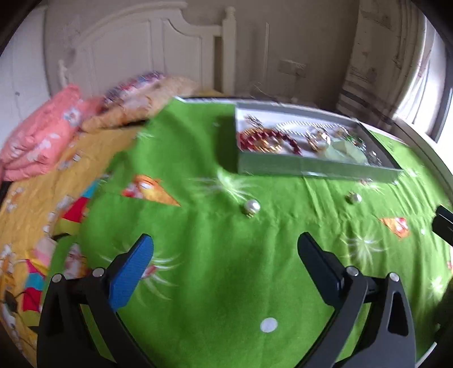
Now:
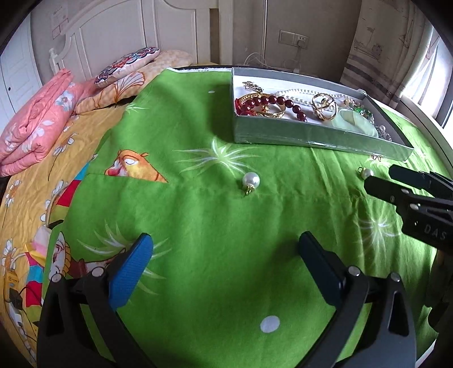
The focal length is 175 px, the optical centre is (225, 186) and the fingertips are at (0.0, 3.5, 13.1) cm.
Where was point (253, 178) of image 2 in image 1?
[253, 204]
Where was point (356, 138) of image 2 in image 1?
[345, 166]
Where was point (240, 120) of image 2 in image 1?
[243, 155]
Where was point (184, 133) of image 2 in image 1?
[193, 163]
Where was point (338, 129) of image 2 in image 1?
[329, 160]
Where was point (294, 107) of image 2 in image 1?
[290, 141]
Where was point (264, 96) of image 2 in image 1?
[265, 131]
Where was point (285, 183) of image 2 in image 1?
[281, 208]
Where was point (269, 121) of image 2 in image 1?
[268, 155]
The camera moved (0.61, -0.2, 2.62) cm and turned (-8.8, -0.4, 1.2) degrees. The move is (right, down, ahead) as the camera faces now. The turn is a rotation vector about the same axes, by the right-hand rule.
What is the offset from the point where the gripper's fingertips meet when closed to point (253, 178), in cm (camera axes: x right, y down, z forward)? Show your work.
Match in image 1: (253, 204)
Lens distortion: small
Corrected for the turn = (253, 204) rotated by (8.8, 0.4, -1.2) degrees = (254, 176)
Shift in y = 176 − 178 = -2 px, too small to triangulate
Estimated depth ≈ 13.3 cm
Right of the camera = (x − centre x) × depth / focal length = (253 − 225) × 13.3 / 175 = 2.1 cm
Down from the camera = (y − centre y) × depth / focal length = (178 − 186) × 13.3 / 175 = -0.6 cm
From the fingertips = (right, down, depth) − fingertips = (2.1, -0.6, 13.3) − (0.0, 3.5, 13.1) = (2.1, -4.1, 0.2) cm
Between the fingers? no
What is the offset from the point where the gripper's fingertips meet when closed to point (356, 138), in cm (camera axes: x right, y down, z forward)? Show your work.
Match in image 1: (345, 166)
Lens distortion: too large to triangulate
Estimated depth ≈ 15.0 cm
Right of the camera ≈ 14.6 cm
Down from the camera ≈ -5.4 cm
From the fingertips = (right, down, depth) − fingertips = (14.6, -5.4, 15.0) − (0.0, 3.5, 13.1) = (14.6, -8.9, 1.9) cm
Between the fingers? no
